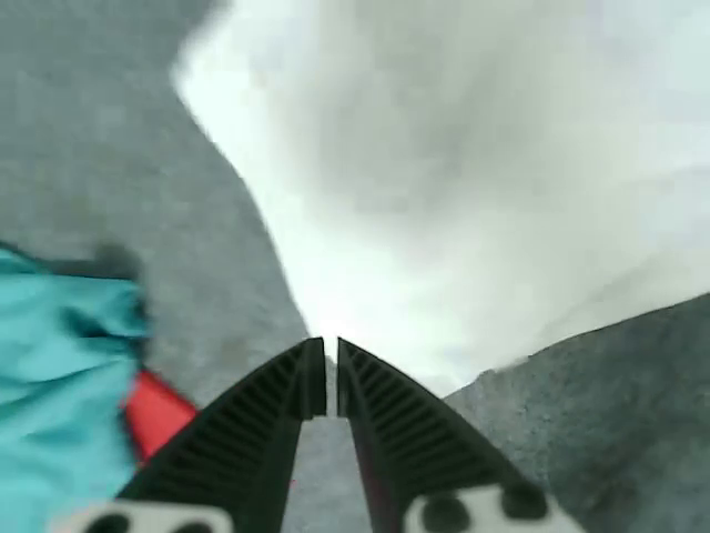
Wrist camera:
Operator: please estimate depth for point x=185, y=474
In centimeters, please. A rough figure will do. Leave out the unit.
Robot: 8
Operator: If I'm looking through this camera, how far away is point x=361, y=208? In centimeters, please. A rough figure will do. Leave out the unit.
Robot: 19
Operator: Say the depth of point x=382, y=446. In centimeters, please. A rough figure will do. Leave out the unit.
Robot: 9
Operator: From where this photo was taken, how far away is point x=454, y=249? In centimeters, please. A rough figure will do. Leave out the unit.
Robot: 19
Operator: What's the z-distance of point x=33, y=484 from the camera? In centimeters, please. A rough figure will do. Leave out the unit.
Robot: 22
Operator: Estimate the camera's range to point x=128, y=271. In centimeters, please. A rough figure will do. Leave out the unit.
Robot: 21
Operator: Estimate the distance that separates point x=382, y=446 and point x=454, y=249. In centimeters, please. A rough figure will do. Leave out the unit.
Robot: 11
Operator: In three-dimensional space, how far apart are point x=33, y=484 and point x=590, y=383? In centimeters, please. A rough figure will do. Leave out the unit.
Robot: 24
